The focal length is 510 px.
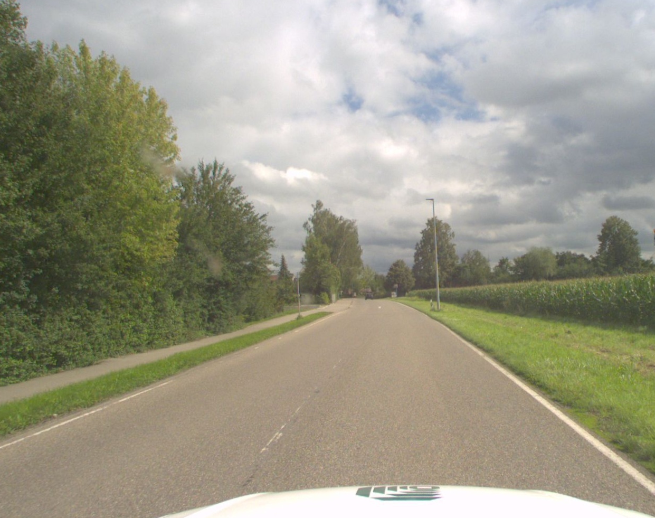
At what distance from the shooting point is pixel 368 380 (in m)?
8.57

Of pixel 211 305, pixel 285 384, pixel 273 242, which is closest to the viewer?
pixel 285 384

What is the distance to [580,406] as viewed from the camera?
6.02m

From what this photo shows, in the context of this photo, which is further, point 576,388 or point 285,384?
point 285,384

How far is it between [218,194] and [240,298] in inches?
279

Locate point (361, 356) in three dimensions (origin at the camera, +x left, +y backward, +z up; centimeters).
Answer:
(-87, -1191, -227)

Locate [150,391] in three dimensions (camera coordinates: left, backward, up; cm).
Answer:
(288, -886, -220)

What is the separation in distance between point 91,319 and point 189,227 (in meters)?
8.85

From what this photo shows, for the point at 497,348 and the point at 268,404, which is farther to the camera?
the point at 497,348

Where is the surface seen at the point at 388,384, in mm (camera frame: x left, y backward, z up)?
(-1024, -8065, -1990)

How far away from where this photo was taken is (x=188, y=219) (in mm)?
24838

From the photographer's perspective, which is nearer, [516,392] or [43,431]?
[43,431]

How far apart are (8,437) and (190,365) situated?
19.5ft

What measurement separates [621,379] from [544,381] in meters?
1.23

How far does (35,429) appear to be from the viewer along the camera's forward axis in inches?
261

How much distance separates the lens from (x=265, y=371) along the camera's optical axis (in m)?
10.3

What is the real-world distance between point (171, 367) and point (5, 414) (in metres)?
4.31

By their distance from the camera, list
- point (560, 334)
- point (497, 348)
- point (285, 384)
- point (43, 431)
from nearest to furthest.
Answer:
1. point (43, 431)
2. point (285, 384)
3. point (497, 348)
4. point (560, 334)

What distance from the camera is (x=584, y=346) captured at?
1157cm

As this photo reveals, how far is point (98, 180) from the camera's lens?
62.0ft

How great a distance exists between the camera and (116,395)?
8.69 meters

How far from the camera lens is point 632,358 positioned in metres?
9.42

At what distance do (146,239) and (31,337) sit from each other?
17.9 ft
